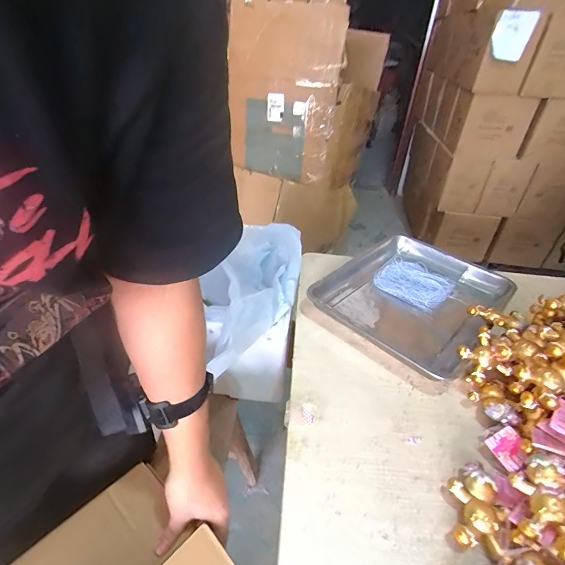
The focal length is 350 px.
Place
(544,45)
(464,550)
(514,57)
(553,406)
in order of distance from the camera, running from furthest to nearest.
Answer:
(514,57) → (544,45) → (553,406) → (464,550)

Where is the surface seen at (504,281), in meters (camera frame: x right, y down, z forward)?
(0.541, -0.003, 0.852)

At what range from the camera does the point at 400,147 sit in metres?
2.664

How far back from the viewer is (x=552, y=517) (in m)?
0.434

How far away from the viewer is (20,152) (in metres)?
0.160

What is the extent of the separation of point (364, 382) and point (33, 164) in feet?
1.984

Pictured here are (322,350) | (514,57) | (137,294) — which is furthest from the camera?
(514,57)

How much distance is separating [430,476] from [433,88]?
7.377 feet

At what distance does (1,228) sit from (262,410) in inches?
50.40

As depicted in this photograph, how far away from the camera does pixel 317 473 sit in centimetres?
51.0

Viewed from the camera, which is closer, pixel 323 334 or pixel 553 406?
pixel 553 406

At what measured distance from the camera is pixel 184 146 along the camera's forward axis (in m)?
0.239

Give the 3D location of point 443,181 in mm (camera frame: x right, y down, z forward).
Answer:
(906, -568, 1968)

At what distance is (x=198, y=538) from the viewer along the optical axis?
427mm

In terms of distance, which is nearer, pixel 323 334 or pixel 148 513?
pixel 148 513

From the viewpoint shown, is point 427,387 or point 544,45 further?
point 544,45

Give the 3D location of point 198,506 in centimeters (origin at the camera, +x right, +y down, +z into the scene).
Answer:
(-10.4, 27.7, 43.2)

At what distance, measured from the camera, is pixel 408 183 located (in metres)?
2.464

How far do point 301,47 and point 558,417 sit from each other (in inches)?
59.60

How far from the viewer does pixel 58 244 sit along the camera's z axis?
0.640 feet

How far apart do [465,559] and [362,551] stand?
12.8 centimetres

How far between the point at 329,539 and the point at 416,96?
8.728 ft

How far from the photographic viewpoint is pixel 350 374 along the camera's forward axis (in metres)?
0.662
